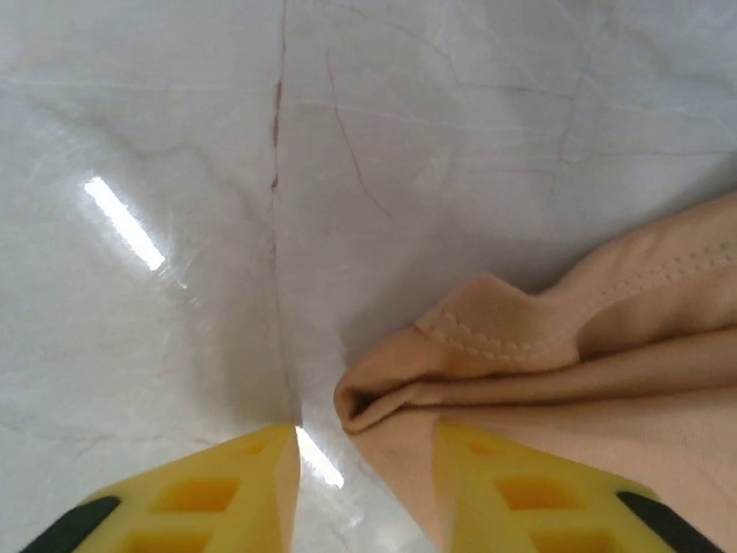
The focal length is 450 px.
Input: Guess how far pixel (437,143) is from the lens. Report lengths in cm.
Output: 7.6cm
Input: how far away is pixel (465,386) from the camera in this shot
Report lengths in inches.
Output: 3.5in
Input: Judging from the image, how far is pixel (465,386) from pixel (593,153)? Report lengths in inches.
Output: 1.9in
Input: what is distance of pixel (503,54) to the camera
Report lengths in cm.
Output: 7.1cm
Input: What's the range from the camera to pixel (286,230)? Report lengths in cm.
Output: 8.0cm
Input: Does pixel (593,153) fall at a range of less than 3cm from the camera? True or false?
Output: false
